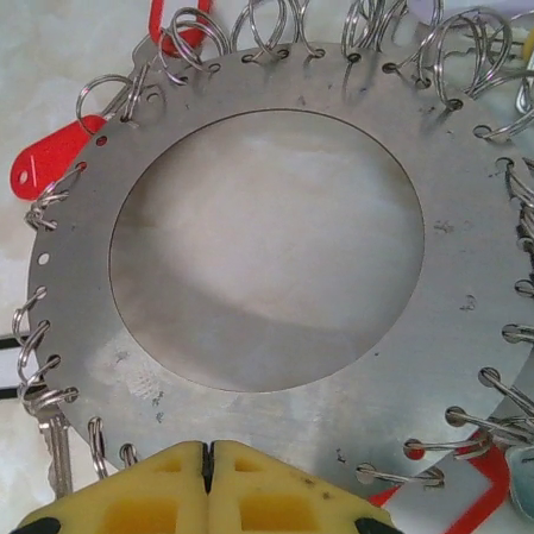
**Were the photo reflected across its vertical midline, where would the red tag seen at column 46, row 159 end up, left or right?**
Right.

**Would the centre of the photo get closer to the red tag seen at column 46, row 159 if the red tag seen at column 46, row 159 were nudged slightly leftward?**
No.

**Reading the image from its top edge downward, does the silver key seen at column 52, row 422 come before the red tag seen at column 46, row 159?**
No.

